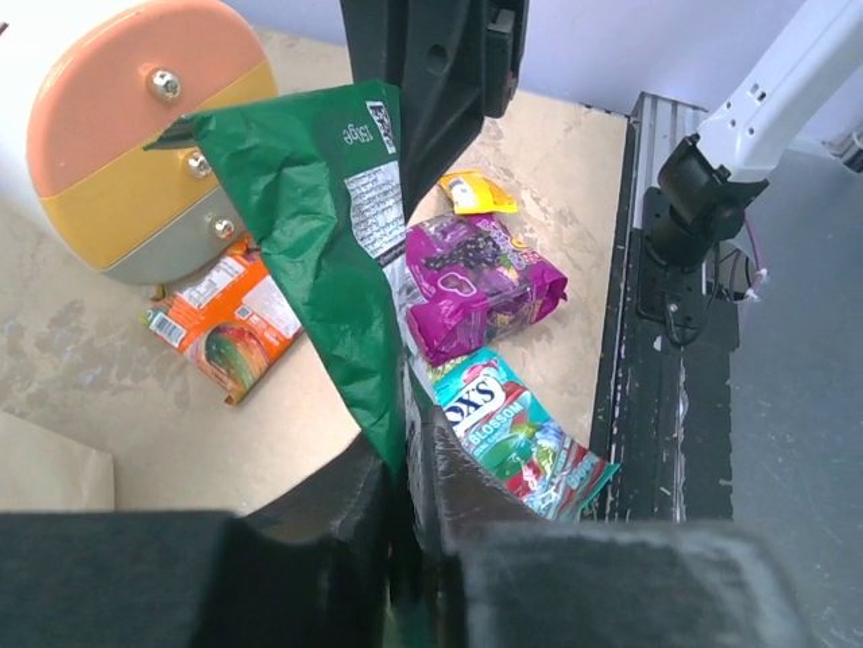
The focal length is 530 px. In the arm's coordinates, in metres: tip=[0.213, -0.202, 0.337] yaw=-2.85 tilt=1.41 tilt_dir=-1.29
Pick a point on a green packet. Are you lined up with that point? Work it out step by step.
Green packet: pixel (304, 162)
Spot straight below the gripper: (409, 416)
Error right in the picture ≈ -0.023 m
Error up in the picture ≈ 0.024 m
Picture right, in the arm's axes = (cos(yaw), sin(yaw)) = (cos(-2.85), sin(-2.85)) = (-0.958, -0.287)
Picture up, in the arm's axes = (-sin(yaw), cos(yaw)) = (0.287, -0.958)
Move = error right · picture right + error up · picture up = -0.023 · (-0.958, -0.287) + 0.024 · (0.287, -0.958) = (0.029, -0.016) m
New position = tip + move = (0.213, -0.202) + (0.029, -0.016) = (0.242, -0.218) m
Length of the move = √(0.029² + (-0.016)²) = 0.033 m
Lined up (within 0.02 m)? 0.033 ≥ 0.02, so no
